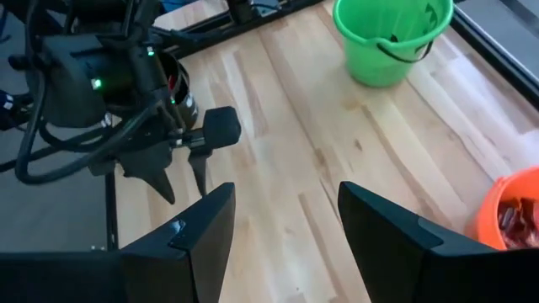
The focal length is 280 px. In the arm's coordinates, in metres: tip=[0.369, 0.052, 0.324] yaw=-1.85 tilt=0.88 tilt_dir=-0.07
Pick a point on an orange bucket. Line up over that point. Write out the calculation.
Orange bucket: pixel (517, 186)
Where the gripper would land: (333, 268)
Error right in the image ≈ 0.221 m
Error up in the image ≈ 0.076 m
Image right, in the arm's axes = (cos(yaw), sin(yaw)) = (cos(-1.85), sin(-1.85)) = (-0.276, -0.961)
Image up, in the arm's axes = (-sin(yaw), cos(yaw)) = (0.961, -0.276)
Move = error right × image right + error up × image up = 0.221 × (-0.276, -0.961) + 0.076 × (0.961, -0.276) = (0.012, -0.233) m
Goal = tip + move = (0.369, 0.052) + (0.012, -0.233) = (0.381, -0.181) m
Distance to move = √(0.012² + (-0.233)²) = 0.233 m
Lined up already (within 0.02 m)? 0.233 ≥ 0.02, so no
